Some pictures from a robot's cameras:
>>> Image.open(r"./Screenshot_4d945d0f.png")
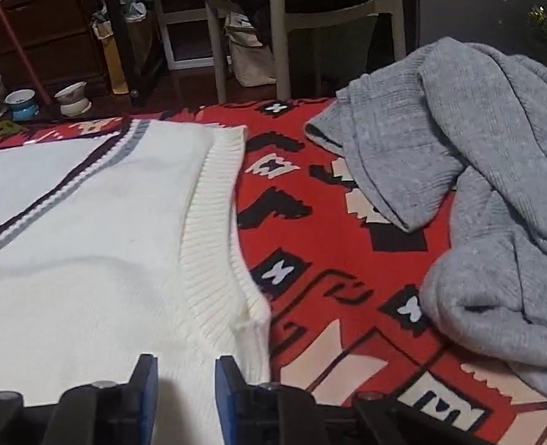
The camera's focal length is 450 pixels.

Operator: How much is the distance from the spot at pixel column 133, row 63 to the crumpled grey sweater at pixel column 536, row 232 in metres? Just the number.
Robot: 1.460
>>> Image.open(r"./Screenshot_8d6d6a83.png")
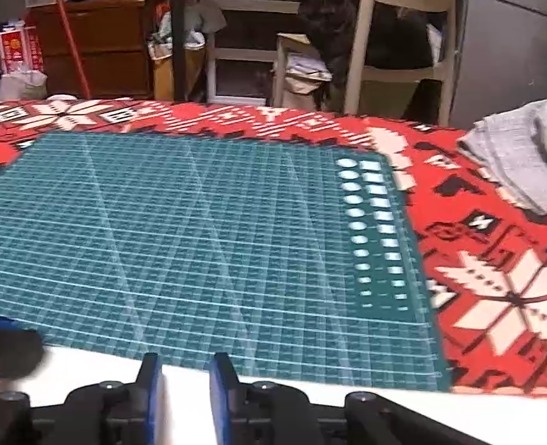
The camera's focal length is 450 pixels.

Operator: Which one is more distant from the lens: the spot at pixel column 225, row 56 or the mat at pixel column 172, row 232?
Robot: spot at pixel column 225, row 56
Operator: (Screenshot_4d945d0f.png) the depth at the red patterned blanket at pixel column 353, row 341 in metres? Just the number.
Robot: 0.177
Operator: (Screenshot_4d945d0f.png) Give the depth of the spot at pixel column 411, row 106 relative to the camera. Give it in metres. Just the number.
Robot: 0.278
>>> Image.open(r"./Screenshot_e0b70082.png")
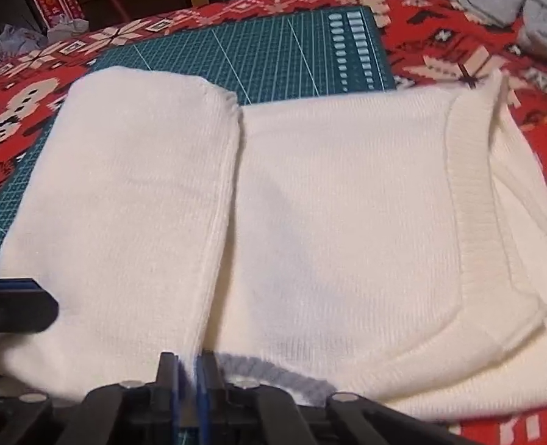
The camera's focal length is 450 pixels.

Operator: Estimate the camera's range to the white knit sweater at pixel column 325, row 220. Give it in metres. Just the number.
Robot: 0.203
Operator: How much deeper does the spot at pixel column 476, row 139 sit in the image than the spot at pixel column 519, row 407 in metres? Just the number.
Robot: 0.081
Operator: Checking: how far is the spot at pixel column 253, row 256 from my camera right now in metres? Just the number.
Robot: 0.196
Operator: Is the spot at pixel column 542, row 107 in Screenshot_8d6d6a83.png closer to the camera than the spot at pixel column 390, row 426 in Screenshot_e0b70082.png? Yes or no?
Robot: No
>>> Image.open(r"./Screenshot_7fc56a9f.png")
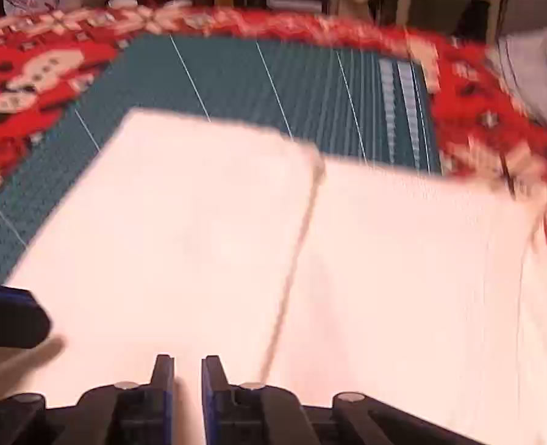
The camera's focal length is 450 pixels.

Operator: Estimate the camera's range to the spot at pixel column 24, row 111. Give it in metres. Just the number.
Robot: 0.345
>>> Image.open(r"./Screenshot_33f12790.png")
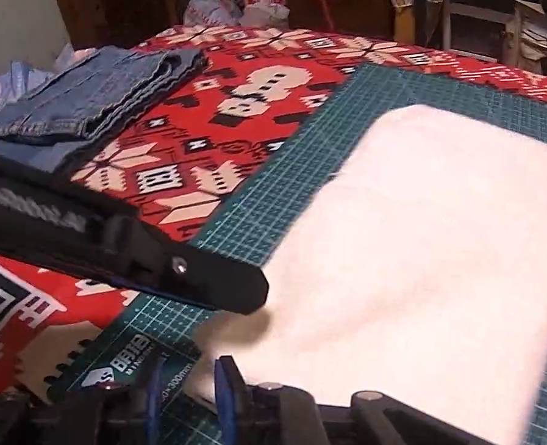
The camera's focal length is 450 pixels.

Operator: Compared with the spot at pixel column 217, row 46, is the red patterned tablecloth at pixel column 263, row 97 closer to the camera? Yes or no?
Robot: Yes
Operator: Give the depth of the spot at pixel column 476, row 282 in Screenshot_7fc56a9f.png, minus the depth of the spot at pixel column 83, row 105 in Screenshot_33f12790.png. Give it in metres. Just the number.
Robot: -0.185
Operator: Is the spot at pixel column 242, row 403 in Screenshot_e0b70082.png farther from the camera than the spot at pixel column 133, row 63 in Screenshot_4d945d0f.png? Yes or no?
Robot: No
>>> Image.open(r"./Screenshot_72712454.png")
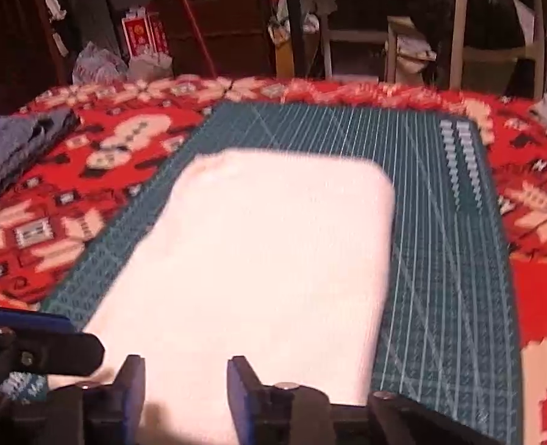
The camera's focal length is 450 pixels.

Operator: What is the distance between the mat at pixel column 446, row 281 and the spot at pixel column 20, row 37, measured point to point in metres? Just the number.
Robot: 2.603
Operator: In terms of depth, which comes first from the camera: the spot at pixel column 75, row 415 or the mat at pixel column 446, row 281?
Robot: spot at pixel column 75, row 415
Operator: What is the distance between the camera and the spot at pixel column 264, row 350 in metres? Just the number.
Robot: 0.192
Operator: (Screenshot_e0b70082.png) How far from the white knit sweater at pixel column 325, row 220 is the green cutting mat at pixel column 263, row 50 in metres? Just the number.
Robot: 0.232
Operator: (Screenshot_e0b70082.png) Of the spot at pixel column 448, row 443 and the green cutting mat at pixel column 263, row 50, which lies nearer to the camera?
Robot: spot at pixel column 448, row 443
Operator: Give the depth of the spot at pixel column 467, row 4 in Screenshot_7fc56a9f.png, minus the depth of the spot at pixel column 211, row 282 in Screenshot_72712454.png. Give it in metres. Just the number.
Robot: 1.089
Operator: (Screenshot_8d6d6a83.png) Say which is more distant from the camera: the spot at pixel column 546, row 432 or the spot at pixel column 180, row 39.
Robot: spot at pixel column 180, row 39
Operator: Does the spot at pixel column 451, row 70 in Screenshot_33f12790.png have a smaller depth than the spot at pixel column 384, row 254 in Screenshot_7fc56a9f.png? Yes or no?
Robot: No
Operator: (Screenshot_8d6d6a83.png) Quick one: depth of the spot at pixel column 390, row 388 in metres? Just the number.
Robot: 0.164
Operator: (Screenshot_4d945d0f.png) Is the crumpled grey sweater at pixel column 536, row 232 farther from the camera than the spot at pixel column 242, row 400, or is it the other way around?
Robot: crumpled grey sweater at pixel column 536, row 232
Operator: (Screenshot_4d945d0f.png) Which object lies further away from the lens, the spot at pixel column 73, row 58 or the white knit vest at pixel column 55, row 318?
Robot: spot at pixel column 73, row 58
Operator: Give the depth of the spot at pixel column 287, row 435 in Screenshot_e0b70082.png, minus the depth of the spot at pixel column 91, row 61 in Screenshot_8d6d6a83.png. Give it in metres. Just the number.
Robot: -1.478
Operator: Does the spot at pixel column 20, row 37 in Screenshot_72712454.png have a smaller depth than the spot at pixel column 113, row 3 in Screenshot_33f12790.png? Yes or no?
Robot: Yes
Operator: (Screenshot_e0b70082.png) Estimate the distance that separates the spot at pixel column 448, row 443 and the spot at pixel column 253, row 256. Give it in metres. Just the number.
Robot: 0.136
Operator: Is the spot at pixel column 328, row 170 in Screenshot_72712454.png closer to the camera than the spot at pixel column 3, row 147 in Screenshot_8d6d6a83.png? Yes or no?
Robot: Yes
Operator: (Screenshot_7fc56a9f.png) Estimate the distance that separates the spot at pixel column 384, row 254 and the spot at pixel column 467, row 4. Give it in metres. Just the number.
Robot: 1.462
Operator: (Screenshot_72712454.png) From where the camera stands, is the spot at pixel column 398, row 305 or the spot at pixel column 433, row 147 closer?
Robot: spot at pixel column 398, row 305
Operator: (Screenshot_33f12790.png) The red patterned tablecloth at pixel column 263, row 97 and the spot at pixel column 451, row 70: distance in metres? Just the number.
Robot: 0.220
